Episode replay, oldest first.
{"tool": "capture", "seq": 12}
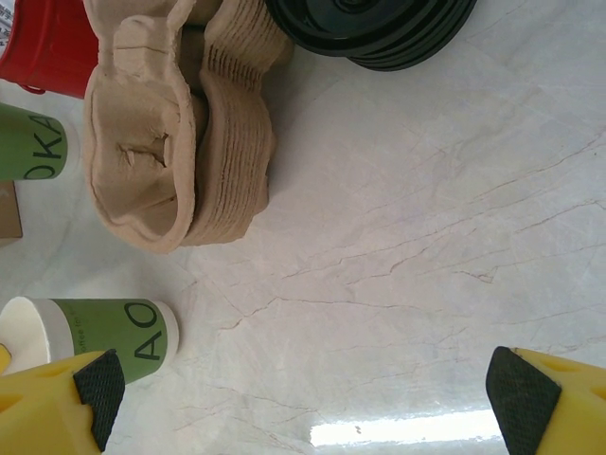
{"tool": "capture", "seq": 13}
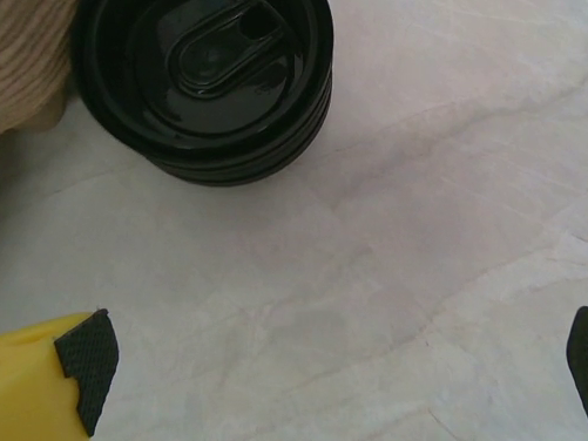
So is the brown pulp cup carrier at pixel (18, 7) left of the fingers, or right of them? Left.
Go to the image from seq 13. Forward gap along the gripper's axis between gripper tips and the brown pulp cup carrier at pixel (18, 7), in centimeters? Approximately 7.4 cm.
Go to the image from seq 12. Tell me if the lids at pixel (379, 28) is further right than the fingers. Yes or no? Yes.
